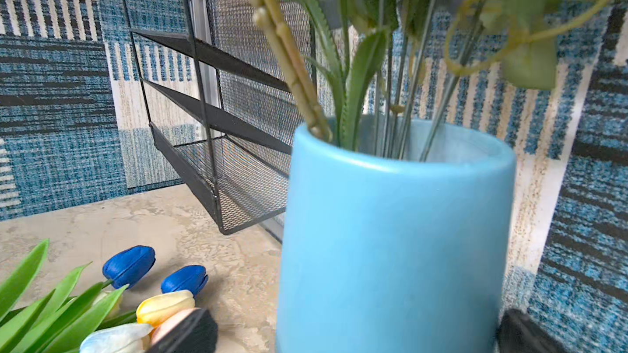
- Cutting the photo along a vertical line between the blue vase and the green leaf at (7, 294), which half, right or left, would the green leaf end up in?
A. right B. left
- B. left
- Suppose a cable pulls the green leaf and the blue vase toward the lens at the same speed. Does the green leaf arrive first?
A. yes B. no
- B. no
- Reading the scene right to left like a line of text, which comes first, the blue vase or the green leaf?
A. the blue vase B. the green leaf
- A. the blue vase
- If the gripper always grabs whichever remaining object is closest to the camera, would it grab the blue vase earlier than the green leaf?
A. yes B. no
- A. yes
- Which is safer from a crop that removes the bottom part of the photo, the blue vase or the green leaf?
A. the blue vase B. the green leaf
- A. the blue vase
